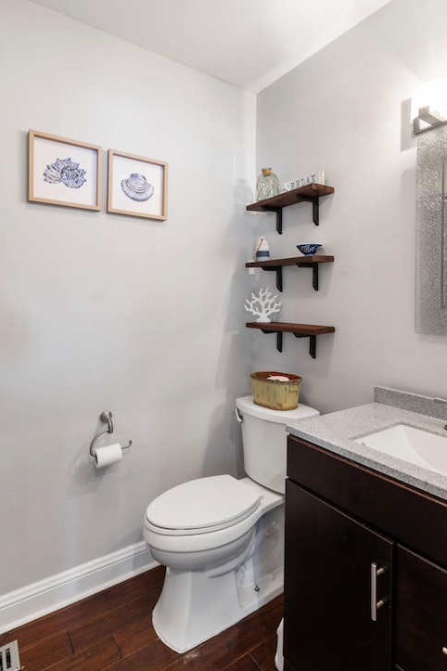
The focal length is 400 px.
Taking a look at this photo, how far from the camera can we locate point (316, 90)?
1765 mm

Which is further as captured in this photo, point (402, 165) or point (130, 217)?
point (130, 217)

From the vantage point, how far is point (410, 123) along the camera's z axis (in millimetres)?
1379

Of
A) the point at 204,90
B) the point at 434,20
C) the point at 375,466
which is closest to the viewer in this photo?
the point at 375,466

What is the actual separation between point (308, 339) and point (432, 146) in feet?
3.13

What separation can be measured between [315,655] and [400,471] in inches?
25.5

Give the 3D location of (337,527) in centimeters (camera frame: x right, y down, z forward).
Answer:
(30, 50, 108)

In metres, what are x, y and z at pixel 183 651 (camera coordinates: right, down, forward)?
(-0.14, 1.13, 1.55)

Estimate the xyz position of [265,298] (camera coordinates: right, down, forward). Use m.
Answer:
(0.23, -0.20, 2.09)

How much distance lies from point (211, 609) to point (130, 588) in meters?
0.46

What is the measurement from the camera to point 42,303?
1.67 meters

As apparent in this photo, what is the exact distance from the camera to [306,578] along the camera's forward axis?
47.3 inches

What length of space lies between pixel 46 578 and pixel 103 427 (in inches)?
24.4

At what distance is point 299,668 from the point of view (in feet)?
4.09

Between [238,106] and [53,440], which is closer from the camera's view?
[53,440]

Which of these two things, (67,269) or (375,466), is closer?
(375,466)

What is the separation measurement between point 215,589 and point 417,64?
2116mm

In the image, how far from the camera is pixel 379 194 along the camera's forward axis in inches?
59.7

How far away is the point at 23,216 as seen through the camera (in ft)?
5.25

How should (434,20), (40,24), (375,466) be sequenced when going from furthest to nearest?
(40,24)
(434,20)
(375,466)

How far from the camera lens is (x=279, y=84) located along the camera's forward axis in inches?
78.0

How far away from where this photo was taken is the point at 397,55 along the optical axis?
1.41m

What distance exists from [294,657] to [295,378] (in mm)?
993
